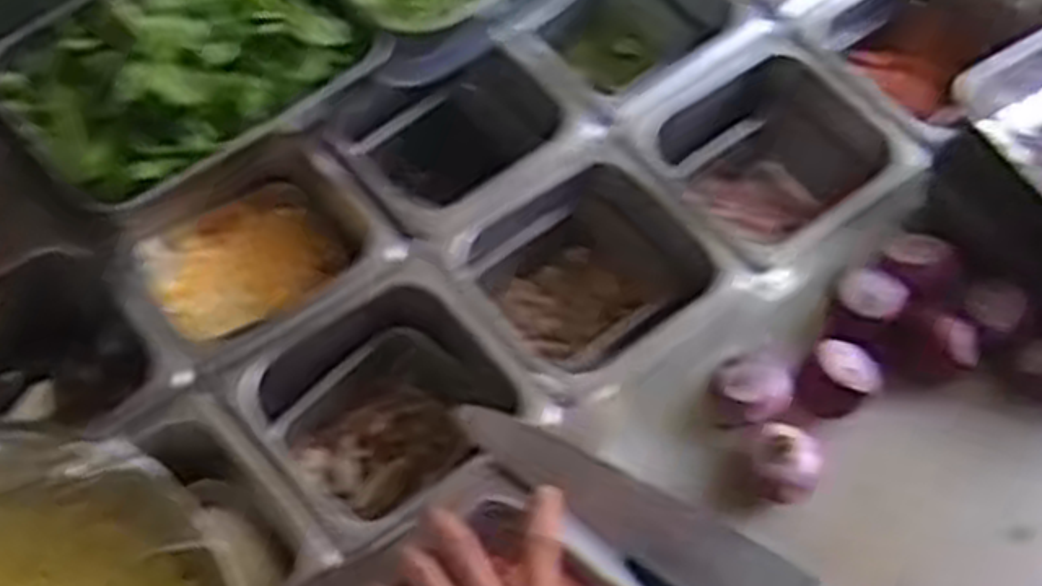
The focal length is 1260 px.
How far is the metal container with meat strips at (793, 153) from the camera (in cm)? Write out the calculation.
Edge pixels: (705, 236), (880, 108)
True size ≈ 16.7 cm
Apparent size = √((880 - 705)² + (236 - 108)²) = 217 px
Depth = focal length × true size / apparent size = 1260 × 16.7 / 217 = 97.0 cm
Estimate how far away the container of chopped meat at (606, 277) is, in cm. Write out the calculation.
Edge pixels: (497, 333), (676, 214)
True size ≈ 15.7 cm
Apparent size = √((676 - 497)² + (333 - 214)²) = 215 px
Depth = focal length × true size / apparent size = 1260 × 15.7 / 215 = 92.0 cm
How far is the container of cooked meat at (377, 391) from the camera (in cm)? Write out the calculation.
Edge pixels: (283, 473), (477, 326)
True size ≈ 16.8 cm
Apparent size = √((477 - 283)² + (473 - 326)²) = 243 px
Depth = focal length × true size / apparent size = 1260 × 16.8 / 243 = 87.1 cm
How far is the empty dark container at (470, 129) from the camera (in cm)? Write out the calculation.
Edge pixels: (367, 190), (528, 61)
True size ≈ 16.1 cm
Apparent size = √((528 - 367)² + (190 - 61)²) = 206 px
Depth = focal length × true size / apparent size = 1260 × 16.1 / 206 = 98.5 cm
